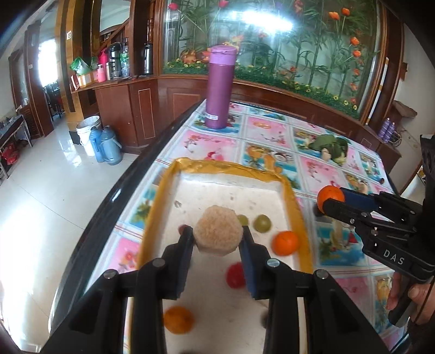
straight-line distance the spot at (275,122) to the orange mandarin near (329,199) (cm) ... 40
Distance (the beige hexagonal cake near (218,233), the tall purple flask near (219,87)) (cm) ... 36
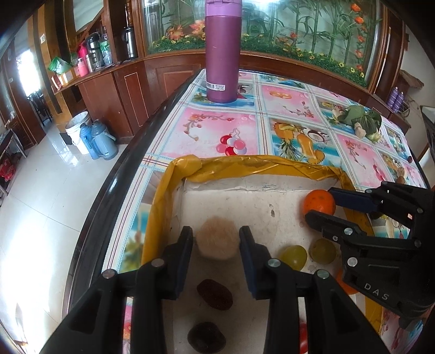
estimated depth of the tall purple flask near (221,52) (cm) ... 21
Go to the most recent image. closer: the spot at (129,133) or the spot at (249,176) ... spot at (249,176)
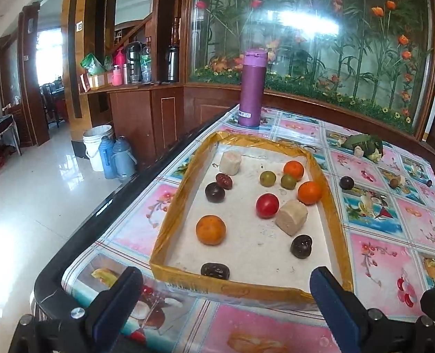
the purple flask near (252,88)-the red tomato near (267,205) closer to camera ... red tomato
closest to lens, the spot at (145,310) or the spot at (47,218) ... spot at (145,310)
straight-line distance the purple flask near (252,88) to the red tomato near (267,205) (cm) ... 38
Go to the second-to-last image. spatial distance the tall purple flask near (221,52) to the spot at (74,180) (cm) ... 161
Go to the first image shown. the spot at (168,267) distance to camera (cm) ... 7
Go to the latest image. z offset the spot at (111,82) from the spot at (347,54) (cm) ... 52
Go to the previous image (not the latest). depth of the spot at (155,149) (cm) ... 20
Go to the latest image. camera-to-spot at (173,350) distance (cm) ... 12
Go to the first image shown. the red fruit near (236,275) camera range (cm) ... 16
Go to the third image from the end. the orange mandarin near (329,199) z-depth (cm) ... 14
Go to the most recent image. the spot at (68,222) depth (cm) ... 123
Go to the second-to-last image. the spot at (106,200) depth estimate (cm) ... 16
